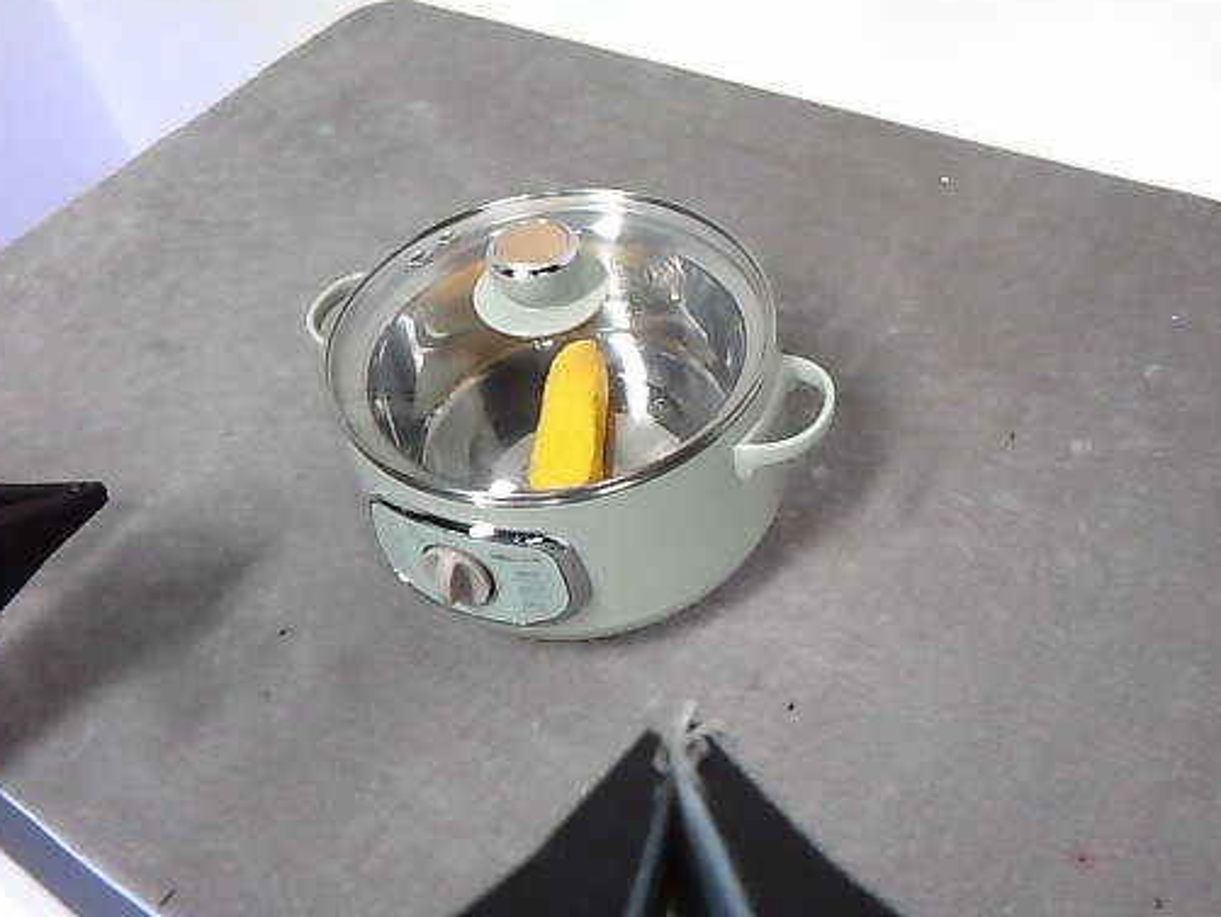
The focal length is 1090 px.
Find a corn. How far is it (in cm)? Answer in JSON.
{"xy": [570, 417], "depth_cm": 61.5}
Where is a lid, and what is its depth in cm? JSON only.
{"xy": [546, 329], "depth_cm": 53.6}
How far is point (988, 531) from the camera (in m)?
0.638
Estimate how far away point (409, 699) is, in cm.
60.2
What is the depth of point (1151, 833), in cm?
52.3
